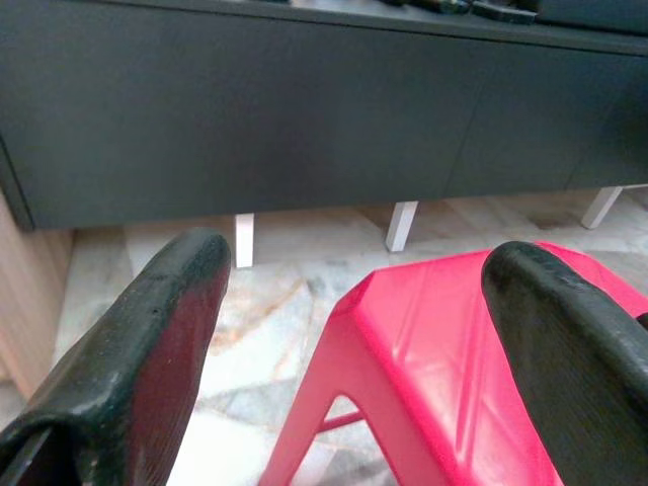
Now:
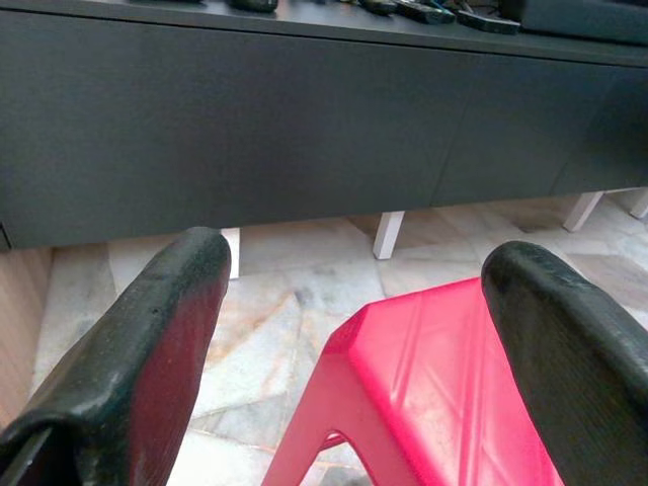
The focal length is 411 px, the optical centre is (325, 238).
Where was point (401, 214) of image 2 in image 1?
[414, 205]
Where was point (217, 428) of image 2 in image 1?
[228, 409]
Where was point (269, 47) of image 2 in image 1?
[284, 34]
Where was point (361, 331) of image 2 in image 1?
[367, 294]
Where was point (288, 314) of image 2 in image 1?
[300, 302]
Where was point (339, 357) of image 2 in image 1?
[345, 318]
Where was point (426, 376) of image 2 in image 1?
[429, 335]
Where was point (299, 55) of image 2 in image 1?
[313, 42]
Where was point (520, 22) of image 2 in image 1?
[537, 13]
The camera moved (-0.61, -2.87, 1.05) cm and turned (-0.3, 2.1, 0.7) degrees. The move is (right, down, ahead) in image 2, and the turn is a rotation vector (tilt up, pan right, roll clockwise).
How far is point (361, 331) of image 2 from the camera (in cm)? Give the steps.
In image 1: (367, 294)
Lens distortion: small
With the camera's turn undone = (367, 294) rotated by (0.3, -2.1, -0.7) degrees = (352, 291)
Disparity in y = 291 − 331 = -40 px
Pixels from centre = 291 − 238 = 53 px
Depth = (focal length × move down − pixels from centre × move ahead) / disparity = (411 × (-2.87) − 53 × 1.05) / (-40) = (-1179.57 − 55.65) / (-40) = -1235.22 / (-40) = 30.9 cm
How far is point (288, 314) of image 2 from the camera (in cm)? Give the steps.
In image 1: (300, 302)
Lens distortion: small
With the camera's turn undone = (300, 302) rotated by (0.3, -2.1, -0.7) degrees = (286, 300)
Disparity in y = 300 − 314 = -14 px
Pixels from centre = 300 − 238 = 62 px
Depth = (focal length × move down − pixels from centre × move ahead) / disparity = (411 × (-2.87) − 62 × 1.05) / (-14) = (-1179.57 − 65.1) / (-14) = -1244.67 / (-14) = 88.9 cm
